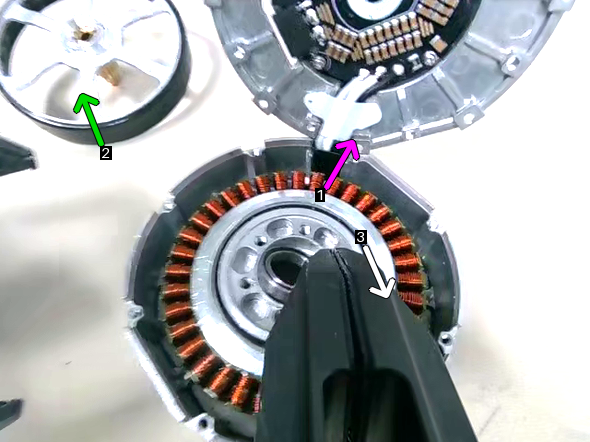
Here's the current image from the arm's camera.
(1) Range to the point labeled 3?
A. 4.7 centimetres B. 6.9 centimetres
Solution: B.
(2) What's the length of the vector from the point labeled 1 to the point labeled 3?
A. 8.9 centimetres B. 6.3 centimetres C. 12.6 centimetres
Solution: B.
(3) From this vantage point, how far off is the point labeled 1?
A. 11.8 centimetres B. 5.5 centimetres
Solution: A.
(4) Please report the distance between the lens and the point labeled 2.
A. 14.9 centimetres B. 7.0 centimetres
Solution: A.
